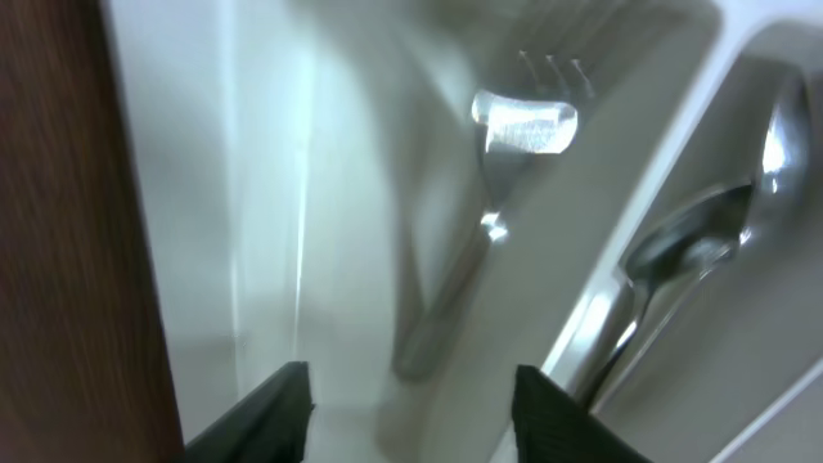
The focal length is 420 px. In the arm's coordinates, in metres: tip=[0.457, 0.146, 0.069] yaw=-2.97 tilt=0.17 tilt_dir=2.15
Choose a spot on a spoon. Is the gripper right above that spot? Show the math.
Spoon: at (701, 238)
Where the gripper would land: (395, 219)
Offset right in the image ≈ 0.112 m
Offset up in the image ≈ -0.005 m
Image right, in the arm's axes = (cos(yaw), sin(yaw)) = (cos(-2.97), sin(-2.97)) = (-0.985, -0.171)
Image up, in the arm's axes = (-sin(yaw), cos(yaw)) = (0.171, -0.985)
Move = offset right × image right + offset up × image up = 0.112 × (-0.985, -0.171) + (-0.005) × (0.171, -0.985) = (-0.111, -0.014) m
Target = tip + move = (0.457, 0.146) + (-0.111, -0.014) = (0.346, 0.132) m
Distance to move = √((-0.111)² + (-0.014)²) = 0.112 m
Lined up (within 0.02 m)? 0.112 ≥ 0.02, so no
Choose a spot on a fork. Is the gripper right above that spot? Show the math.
Fork: at (482, 245)
Where the gripper would land: (395, 219)
Offset right in the image ≈ 0.033 m
Offset up in the image ≈ -0.012 m
Image right, in the arm's axes = (cos(yaw), sin(yaw)) = (cos(-2.97), sin(-2.97)) = (-0.985, -0.171)
Image up, in the arm's axes = (-sin(yaw), cos(yaw)) = (0.171, -0.985)
Move = offset right × image right + offset up × image up = 0.033 × (-0.985, -0.171) + (-0.012) × (0.171, -0.985) = (-0.035, 0.006) m
Target = tip + move = (0.457, 0.146) + (-0.035, 0.006) = (0.422, 0.152) m
Distance to move = √((-0.035)² + 0.006²) = 0.036 m
Lined up (within 0.02 m)? 0.036 ≥ 0.02, so no
